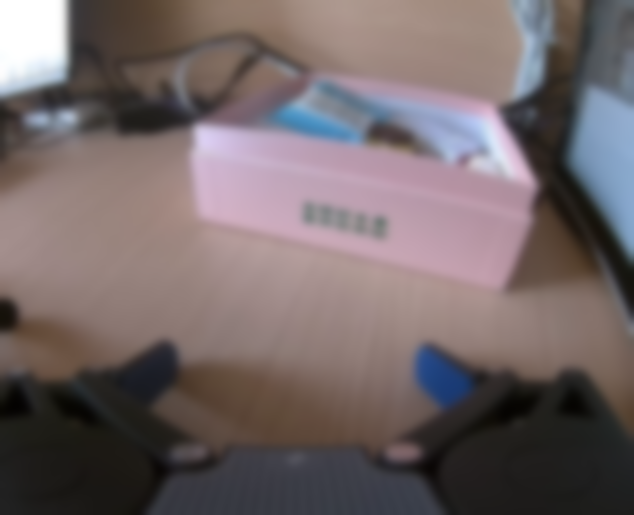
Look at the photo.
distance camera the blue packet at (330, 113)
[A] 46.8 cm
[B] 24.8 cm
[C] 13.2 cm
[B]
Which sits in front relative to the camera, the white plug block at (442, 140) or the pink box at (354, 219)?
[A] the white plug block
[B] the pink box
[B]
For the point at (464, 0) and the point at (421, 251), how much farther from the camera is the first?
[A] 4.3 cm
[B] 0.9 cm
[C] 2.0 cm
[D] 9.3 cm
[D]
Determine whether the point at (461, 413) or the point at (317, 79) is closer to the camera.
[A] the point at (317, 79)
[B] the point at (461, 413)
[B]
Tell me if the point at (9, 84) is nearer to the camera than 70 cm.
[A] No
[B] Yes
[B]
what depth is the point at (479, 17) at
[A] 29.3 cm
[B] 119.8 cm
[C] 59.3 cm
[A]
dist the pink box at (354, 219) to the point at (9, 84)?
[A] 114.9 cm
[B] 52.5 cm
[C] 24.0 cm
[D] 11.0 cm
[B]
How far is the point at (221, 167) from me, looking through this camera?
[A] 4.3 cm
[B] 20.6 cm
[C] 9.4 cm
[B]
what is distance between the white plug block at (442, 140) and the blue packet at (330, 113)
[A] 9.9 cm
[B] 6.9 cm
[A]
